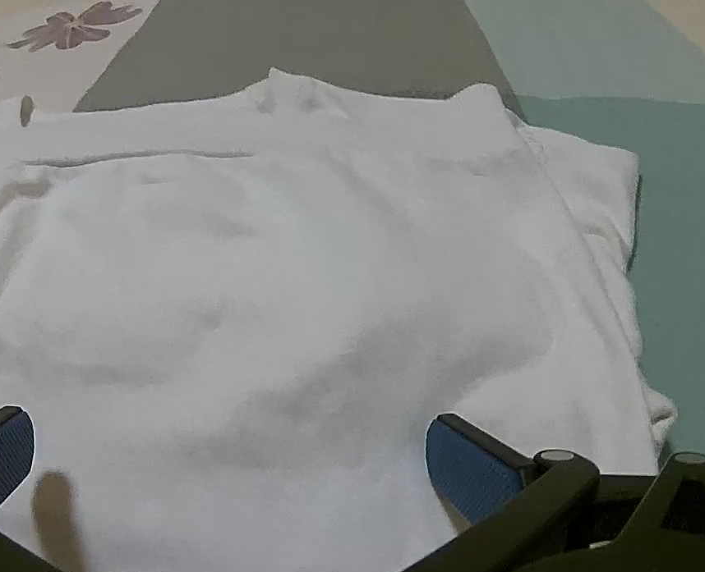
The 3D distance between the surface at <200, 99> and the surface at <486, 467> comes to 0.263 metres.
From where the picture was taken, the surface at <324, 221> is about 0.203 metres away.
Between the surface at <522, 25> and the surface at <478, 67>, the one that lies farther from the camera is the surface at <522, 25>.
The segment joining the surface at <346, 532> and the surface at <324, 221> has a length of 0.103 metres.
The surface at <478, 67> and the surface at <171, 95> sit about 0.174 metres from each other.
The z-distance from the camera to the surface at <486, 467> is 0.109 metres.
